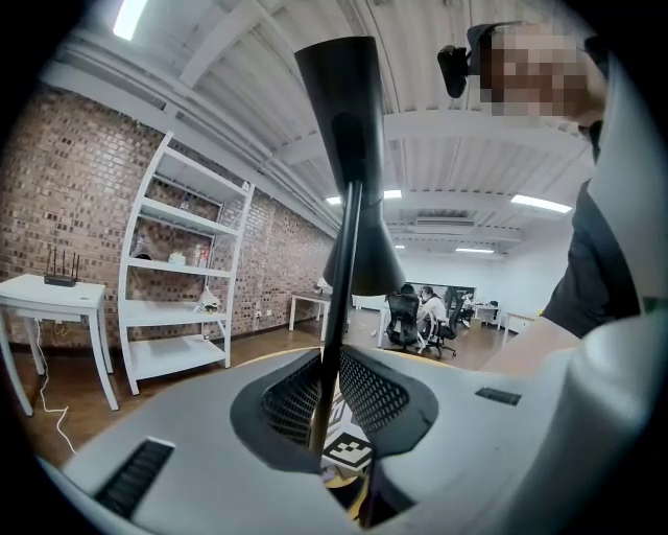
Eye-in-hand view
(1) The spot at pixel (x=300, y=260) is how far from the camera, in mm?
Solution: Roughly 3296 millimeters from the viewpoint.
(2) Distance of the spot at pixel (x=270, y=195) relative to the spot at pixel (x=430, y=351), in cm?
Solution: It's about 377 centimeters.
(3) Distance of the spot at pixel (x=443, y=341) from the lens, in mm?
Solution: Close to 2202 millimeters.
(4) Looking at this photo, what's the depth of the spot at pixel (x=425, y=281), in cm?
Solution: Estimated at 460 centimeters.
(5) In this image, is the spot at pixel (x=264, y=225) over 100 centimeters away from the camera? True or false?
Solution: True
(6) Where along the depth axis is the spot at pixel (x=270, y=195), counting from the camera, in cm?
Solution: Close to 246 centimeters.
